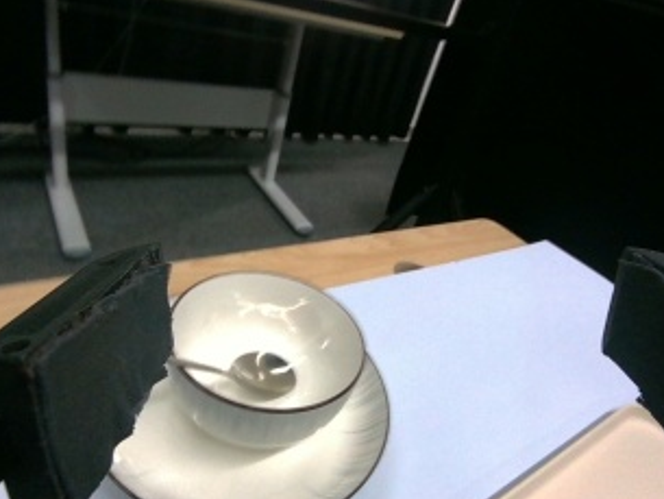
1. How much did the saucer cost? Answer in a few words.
Can't tell from the photo.
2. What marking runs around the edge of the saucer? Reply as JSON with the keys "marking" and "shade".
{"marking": "thin rim line", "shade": "dark"}
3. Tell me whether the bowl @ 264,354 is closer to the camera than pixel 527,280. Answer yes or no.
Yes
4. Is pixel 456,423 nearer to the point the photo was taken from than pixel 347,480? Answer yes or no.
No
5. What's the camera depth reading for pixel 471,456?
Approx. 12.8 inches
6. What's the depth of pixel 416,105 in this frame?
Approx. 108.0 inches
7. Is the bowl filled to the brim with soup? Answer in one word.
No
